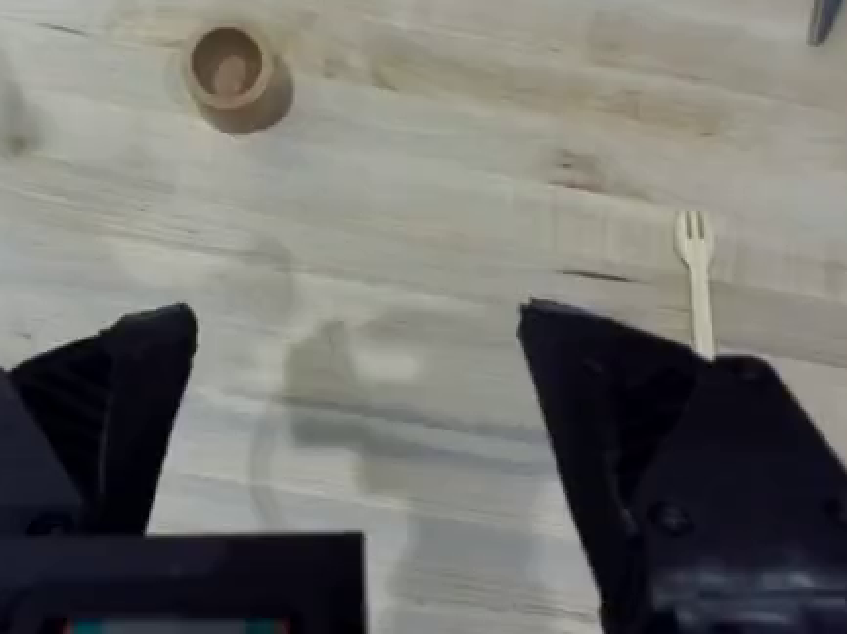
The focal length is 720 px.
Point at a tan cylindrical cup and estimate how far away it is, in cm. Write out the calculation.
Position in the image: (237, 77)
Endpoints: (208, 28), (265, 128)
Size in pixels = √((265 − 208)² + (128 − 28)²) = 115 px
Physical size ≈ 7.2 cm
Distance = focal length × physical size / size in pixels = 720 × 7.2 / 115 = 45.1 cm
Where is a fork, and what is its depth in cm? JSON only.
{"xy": [693, 233], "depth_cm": 49.6}
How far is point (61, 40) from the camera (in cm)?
49.2
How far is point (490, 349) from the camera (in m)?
0.487
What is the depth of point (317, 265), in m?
0.486
